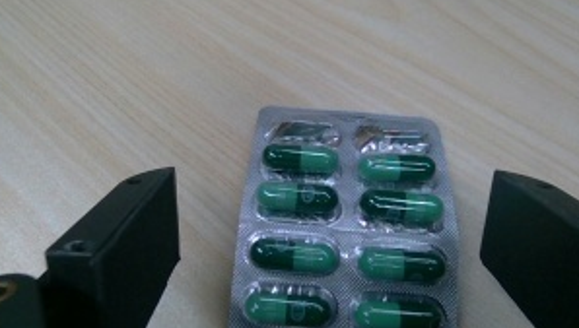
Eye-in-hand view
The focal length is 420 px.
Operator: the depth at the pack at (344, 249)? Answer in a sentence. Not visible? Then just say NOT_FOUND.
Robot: It's about 4.1 inches away.
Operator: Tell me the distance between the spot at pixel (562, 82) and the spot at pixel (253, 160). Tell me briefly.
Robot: About 4.2 inches, straight-line.
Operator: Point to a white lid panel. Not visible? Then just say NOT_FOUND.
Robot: NOT_FOUND
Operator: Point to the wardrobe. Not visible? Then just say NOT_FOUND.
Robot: NOT_FOUND
